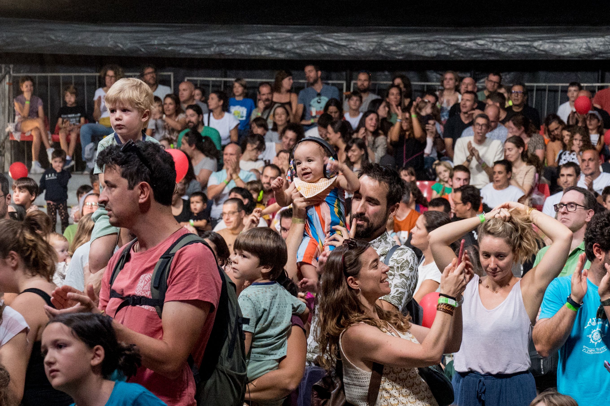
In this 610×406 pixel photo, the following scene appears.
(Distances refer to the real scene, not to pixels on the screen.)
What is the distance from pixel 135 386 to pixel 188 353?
0.20m

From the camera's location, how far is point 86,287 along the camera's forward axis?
244cm

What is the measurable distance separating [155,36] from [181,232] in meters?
8.92

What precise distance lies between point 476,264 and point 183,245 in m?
2.99

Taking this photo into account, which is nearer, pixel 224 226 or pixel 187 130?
pixel 224 226

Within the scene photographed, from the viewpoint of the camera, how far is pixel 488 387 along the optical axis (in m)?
3.70

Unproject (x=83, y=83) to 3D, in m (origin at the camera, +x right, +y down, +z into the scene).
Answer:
(-4.09, -2.21, 12.49)

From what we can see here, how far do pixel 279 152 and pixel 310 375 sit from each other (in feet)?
17.6

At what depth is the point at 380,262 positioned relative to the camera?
2.94 m

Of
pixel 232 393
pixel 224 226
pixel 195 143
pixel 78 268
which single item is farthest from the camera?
pixel 195 143

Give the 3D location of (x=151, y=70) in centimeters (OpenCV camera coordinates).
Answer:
(-252, -217, 1107)

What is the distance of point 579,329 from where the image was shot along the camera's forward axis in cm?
339

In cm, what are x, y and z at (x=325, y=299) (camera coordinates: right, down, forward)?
(9, 42, 291)

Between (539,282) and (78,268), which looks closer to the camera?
(539,282)

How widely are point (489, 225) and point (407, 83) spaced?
679 cm

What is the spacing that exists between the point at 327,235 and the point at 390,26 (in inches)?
302

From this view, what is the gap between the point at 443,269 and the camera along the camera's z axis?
12.3 ft

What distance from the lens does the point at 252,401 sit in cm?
345

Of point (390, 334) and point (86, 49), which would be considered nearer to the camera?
point (390, 334)

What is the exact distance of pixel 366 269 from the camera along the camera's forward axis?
2865 millimetres

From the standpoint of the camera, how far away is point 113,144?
8.05ft

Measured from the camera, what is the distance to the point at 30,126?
36.6ft

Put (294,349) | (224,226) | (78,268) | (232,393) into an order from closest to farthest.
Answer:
(232,393), (294,349), (78,268), (224,226)
